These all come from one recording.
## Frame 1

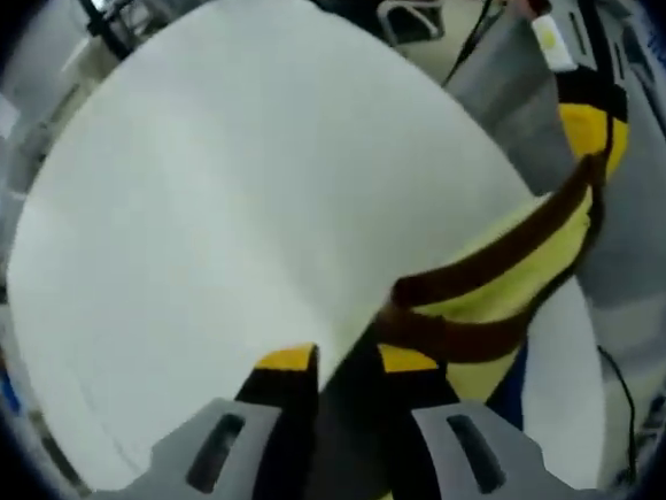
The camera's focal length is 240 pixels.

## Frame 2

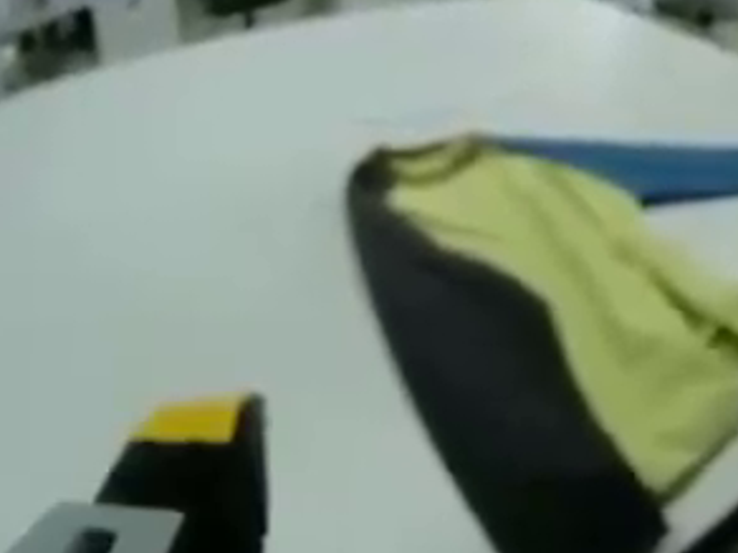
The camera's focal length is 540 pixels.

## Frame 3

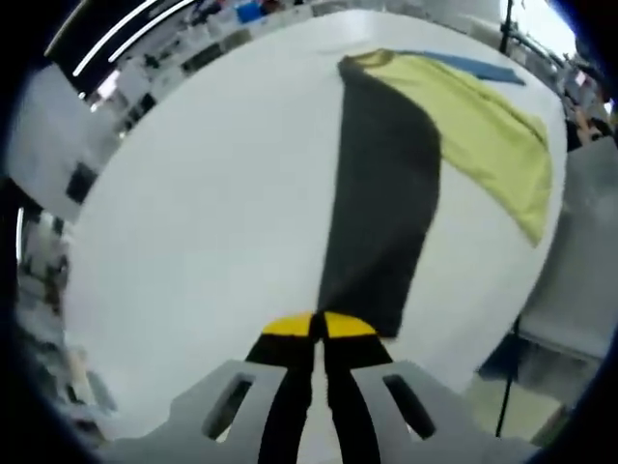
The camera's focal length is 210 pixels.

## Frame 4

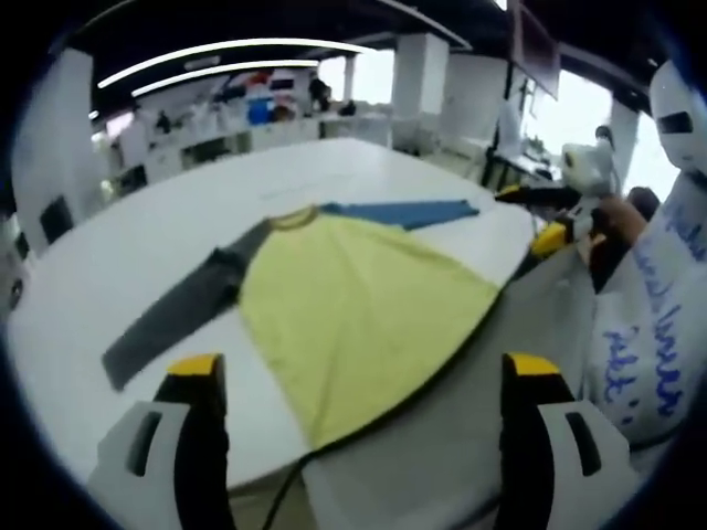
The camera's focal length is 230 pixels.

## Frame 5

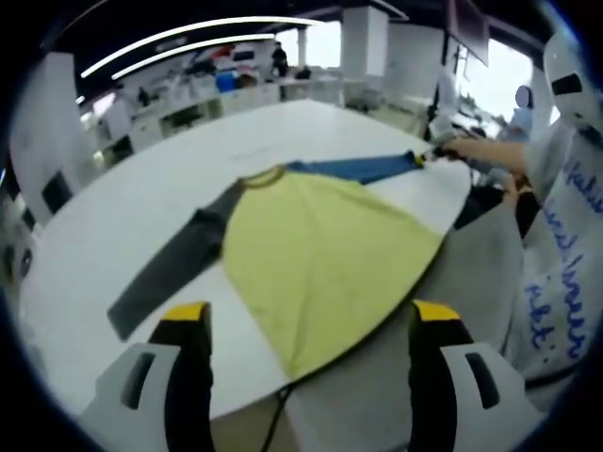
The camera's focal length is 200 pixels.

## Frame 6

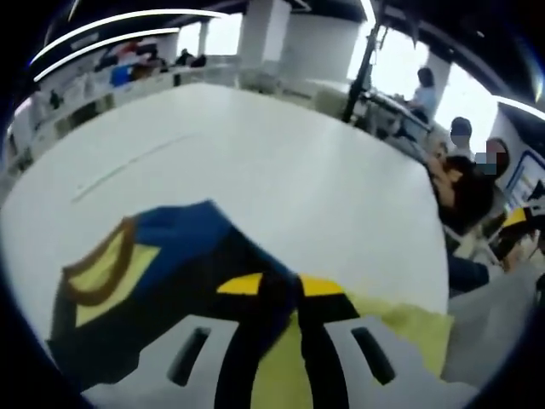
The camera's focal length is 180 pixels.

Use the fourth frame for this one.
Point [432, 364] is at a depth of 26cm.
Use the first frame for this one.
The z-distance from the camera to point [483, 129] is 19cm.
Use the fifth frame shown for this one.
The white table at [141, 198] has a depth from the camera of 46cm.
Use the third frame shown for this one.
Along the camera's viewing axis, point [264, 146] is 27cm out.
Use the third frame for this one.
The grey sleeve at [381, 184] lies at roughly 21cm from the camera.
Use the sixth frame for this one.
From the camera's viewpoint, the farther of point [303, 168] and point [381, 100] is point [381, 100].
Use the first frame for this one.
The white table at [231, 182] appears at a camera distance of 17cm.
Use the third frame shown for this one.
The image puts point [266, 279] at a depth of 19cm.
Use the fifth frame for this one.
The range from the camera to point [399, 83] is 367cm.
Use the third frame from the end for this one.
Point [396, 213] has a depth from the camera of 56cm.
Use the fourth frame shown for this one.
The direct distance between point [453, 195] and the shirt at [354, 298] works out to 54cm.
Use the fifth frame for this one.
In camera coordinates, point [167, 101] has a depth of 157cm.
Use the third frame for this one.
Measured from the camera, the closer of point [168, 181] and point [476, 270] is point [476, 270].
